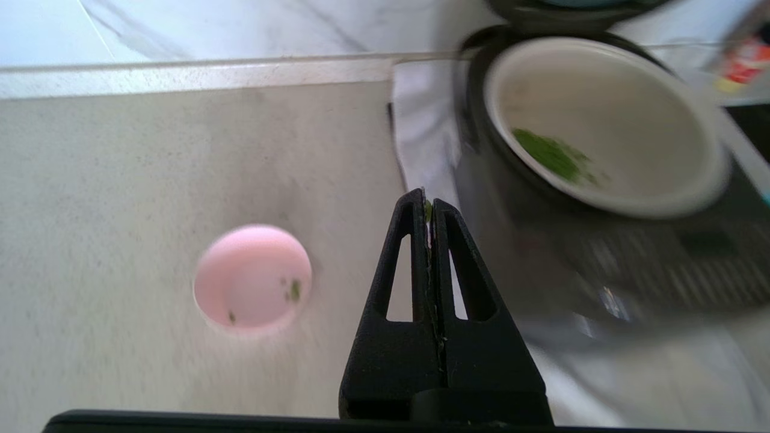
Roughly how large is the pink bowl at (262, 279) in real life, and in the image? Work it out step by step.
True size ≈ 12.4 cm
Endpoints: (195, 279), (311, 279)
Size in pixels = 311 - 195 = 116 px
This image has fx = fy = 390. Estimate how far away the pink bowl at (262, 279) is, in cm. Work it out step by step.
Depth = focal length · true size / size in pixels = 390 · 12.4 / 116 = 41.7 cm
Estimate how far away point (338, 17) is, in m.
0.524
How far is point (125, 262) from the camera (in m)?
0.444
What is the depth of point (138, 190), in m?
0.496
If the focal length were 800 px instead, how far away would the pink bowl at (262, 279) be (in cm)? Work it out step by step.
Depth = focal length · true size / size in pixels = 800 · 12.4 / 116 = 85.5 cm
